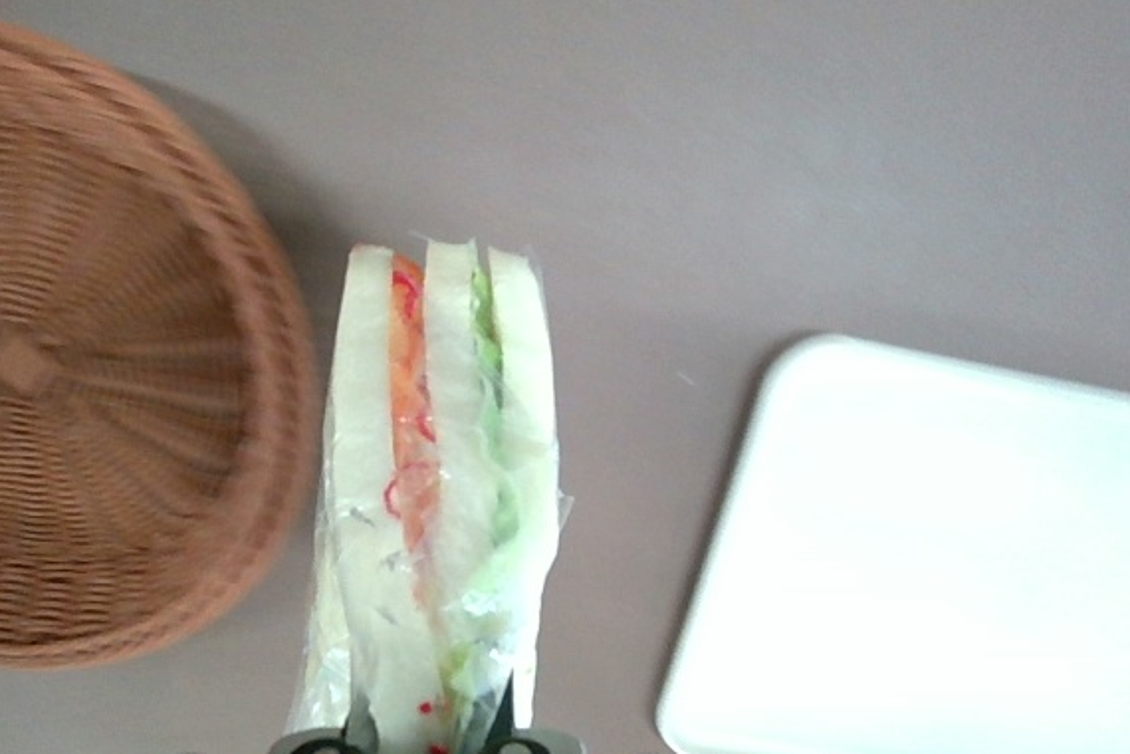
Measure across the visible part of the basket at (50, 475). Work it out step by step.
Actual span ≈ 27.3 cm
Edges: (88, 58), (88, 663)
Span in the image = 663 − 58 = 605 px
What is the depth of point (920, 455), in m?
0.413
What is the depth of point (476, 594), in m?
0.126
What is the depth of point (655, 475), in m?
0.416
